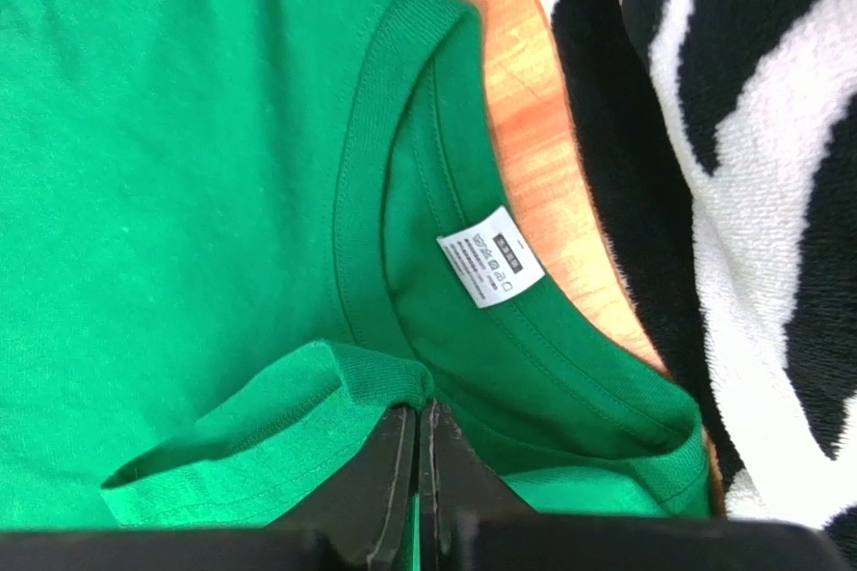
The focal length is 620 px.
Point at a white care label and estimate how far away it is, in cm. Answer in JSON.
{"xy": [489, 256], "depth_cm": 22.8}
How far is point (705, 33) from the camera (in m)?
0.126
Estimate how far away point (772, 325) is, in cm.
15.4
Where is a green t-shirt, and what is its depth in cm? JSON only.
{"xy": [142, 186], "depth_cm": 24.8}
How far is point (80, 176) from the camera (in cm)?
25.1
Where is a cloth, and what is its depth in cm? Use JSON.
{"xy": [806, 128], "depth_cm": 11.3}
